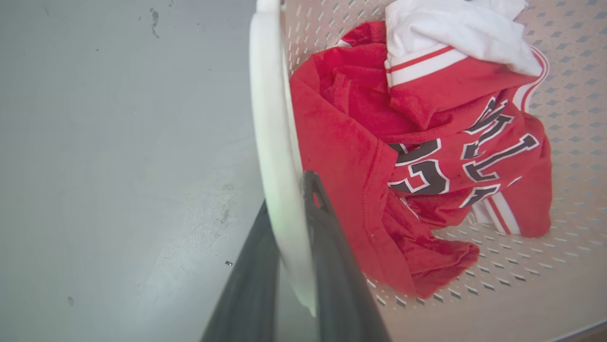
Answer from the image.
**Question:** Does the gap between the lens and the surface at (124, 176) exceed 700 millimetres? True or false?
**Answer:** False

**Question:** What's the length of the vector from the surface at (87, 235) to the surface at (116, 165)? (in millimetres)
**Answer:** 102

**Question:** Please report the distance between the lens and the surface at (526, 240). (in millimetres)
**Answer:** 222

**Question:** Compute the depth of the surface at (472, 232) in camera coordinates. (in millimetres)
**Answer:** 242

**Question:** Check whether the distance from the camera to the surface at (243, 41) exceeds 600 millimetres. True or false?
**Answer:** False

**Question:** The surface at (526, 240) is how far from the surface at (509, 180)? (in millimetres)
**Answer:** 65

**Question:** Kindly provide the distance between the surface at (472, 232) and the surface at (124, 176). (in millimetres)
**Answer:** 439

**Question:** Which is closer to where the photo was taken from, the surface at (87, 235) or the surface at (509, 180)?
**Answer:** surface at (509, 180)

